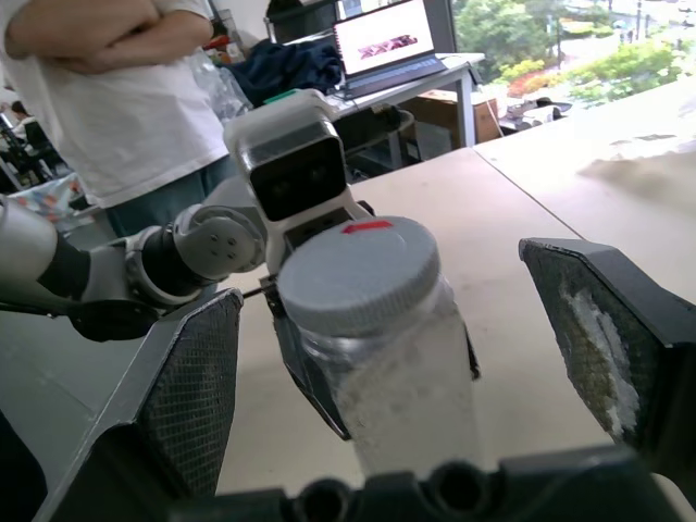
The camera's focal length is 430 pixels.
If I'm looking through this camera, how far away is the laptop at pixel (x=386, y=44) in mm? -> That's 1510 mm.
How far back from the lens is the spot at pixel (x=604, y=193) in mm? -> Somewhere near 455 mm.
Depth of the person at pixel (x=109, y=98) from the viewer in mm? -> About 872 mm from the camera.
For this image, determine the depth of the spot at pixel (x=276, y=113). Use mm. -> Maybe 184 mm.
